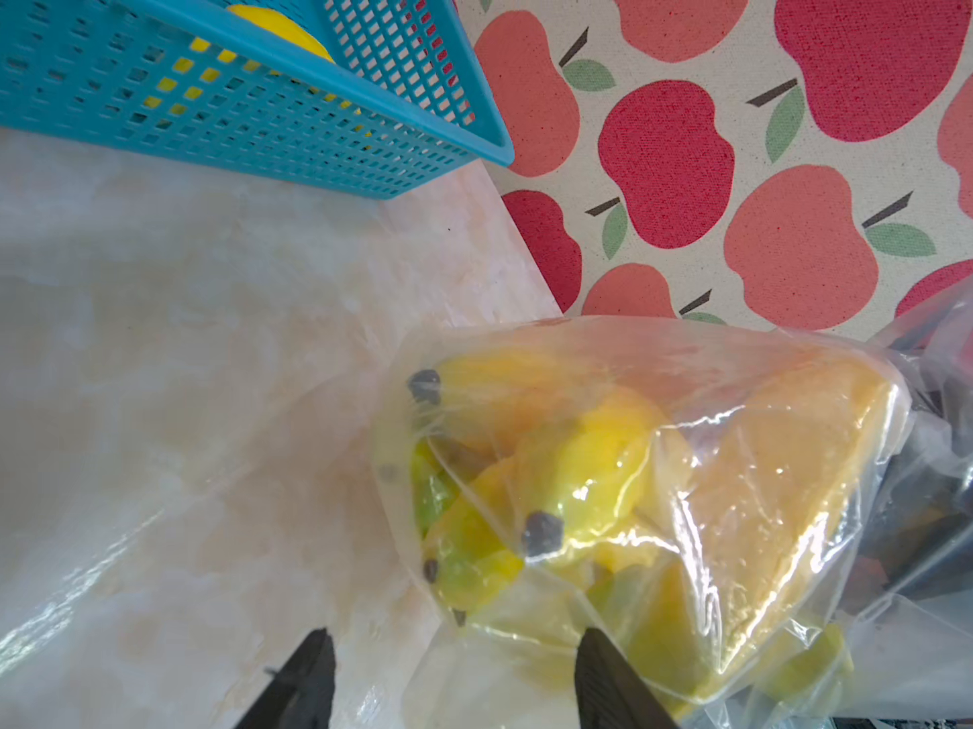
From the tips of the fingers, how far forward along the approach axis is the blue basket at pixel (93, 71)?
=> 139 mm
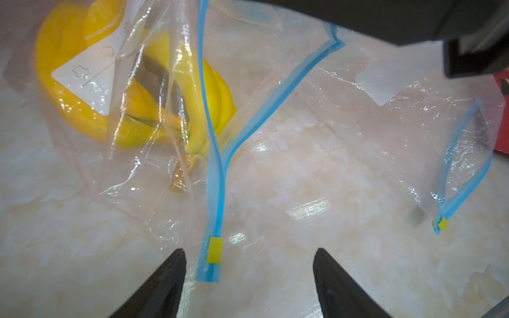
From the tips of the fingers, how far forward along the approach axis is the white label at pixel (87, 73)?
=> 71 mm
